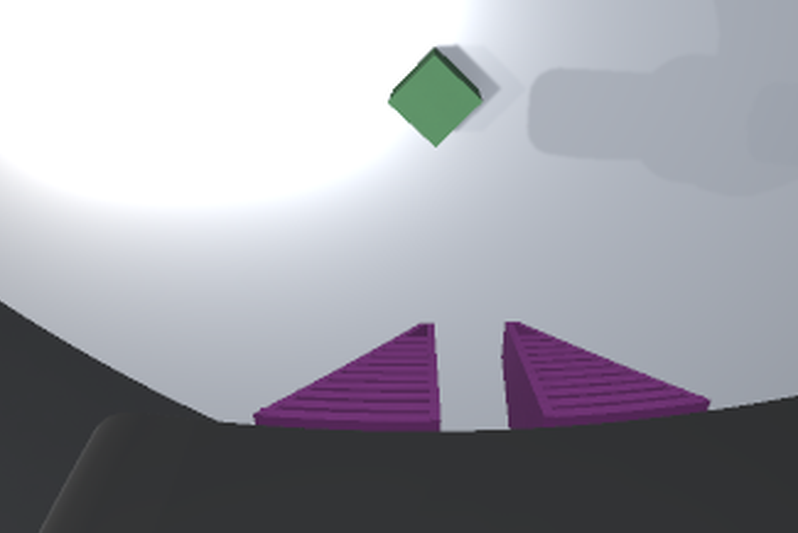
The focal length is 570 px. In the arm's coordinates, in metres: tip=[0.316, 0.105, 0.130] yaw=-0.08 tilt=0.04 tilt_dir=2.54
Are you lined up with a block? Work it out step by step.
Block: at (435, 97)
Going straight down, the gripper lands at: (453, 121)
Offset right in the picture: about -0.009 m
Offset up in the picture: about 0.014 m
Picture right, in the arm's axes = (cos(yaw), sin(yaw)) = (cos(-0.08), sin(-0.08)) = (0.997, -0.080)
Picture up, in the arm's axes = (-sin(yaw), cos(yaw)) = (0.080, 0.997)
Move = offset right * picture right + offset up * picture up = -0.009 * (0.997, -0.080) + 0.014 * (0.080, 0.997) = (-0.008, 0.015) m
Goal = tip + move = (0.316, 0.105) + (-0.008, 0.015) = (0.308, 0.120) m
Distance to move = sqrt((-0.008)^2 + 0.015^2) = 0.017 m
Lined up (within 0.02 m)? 0.017 < 0.02, so yes
